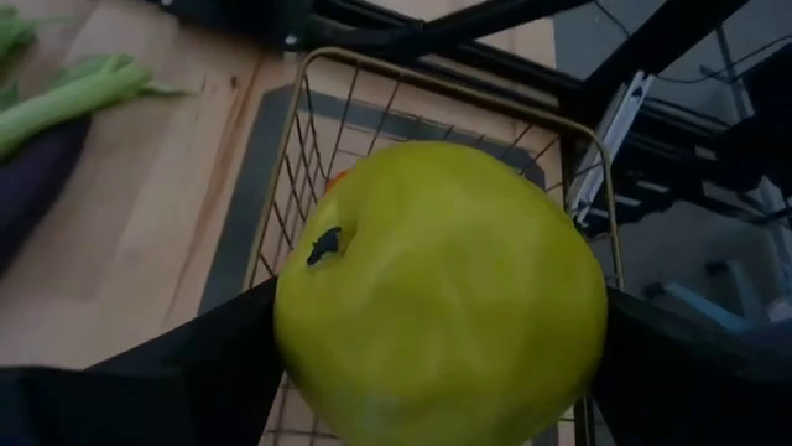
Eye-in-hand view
Could you estimate how far the yellow-green fruit located at 441,291 is from the fingertips of the gripper?
[1] 0.4 inches
[2] 0.6 inches
[3] 1.0 inches
[4] 1.5 inches
4
